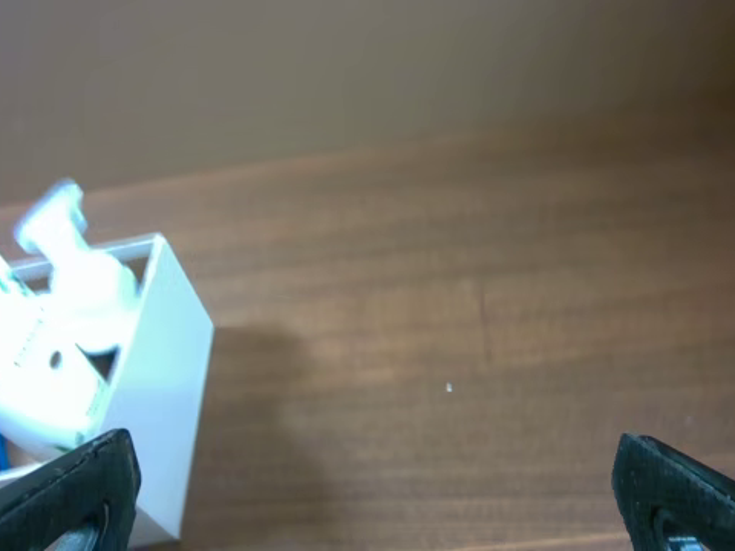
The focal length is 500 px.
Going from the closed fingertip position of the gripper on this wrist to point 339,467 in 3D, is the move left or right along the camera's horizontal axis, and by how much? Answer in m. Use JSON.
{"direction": "left", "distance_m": 0.022}

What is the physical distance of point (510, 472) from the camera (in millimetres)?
303

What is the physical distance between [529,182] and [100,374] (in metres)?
0.437

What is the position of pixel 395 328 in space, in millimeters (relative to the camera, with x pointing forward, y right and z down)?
(409, 24, 43)

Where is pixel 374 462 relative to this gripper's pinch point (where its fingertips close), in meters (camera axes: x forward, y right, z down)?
(0.230, 0.001, 0.088)

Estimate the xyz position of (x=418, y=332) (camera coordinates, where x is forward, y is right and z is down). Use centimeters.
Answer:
(40.0, 4.2, 4.6)

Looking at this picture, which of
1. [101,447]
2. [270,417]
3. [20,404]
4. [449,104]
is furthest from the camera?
[449,104]

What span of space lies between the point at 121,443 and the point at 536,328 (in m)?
0.343

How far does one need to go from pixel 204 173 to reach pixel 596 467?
57.9 cm

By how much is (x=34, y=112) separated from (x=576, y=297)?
2.157 ft

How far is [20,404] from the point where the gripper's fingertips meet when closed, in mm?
223

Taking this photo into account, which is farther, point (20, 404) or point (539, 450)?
point (539, 450)

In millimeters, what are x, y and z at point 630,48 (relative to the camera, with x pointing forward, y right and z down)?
(582, 318, -275)

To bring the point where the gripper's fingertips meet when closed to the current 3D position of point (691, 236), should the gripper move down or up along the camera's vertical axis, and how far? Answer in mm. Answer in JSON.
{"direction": "up", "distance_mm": 69}

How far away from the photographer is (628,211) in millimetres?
467

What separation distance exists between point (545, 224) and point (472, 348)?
169 millimetres

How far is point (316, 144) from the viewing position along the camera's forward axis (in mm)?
659

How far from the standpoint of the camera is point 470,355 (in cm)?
37.4

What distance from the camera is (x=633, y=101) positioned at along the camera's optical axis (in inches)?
24.63

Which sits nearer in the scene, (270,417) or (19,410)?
(19,410)

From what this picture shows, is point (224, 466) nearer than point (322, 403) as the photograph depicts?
Yes

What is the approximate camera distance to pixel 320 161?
0.647m

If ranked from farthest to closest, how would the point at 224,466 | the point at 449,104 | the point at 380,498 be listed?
the point at 449,104
the point at 224,466
the point at 380,498

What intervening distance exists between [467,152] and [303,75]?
0.716 feet

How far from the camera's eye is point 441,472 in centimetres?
31.2

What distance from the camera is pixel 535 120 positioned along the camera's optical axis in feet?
2.086

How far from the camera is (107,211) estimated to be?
638mm
